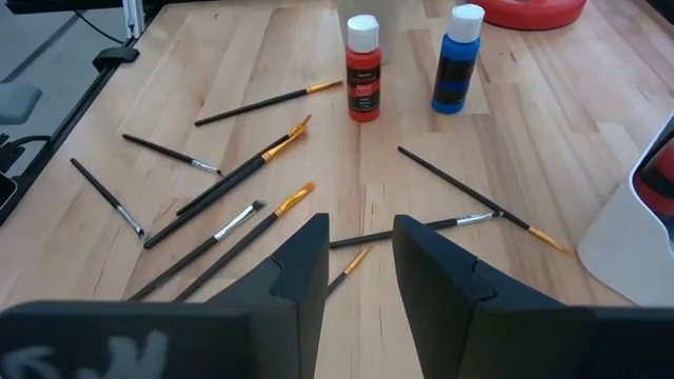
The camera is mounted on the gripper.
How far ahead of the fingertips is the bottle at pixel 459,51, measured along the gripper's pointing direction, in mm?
Roughly 231 mm.
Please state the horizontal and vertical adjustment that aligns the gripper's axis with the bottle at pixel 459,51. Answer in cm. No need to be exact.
It's 10 cm right and 7 cm up.
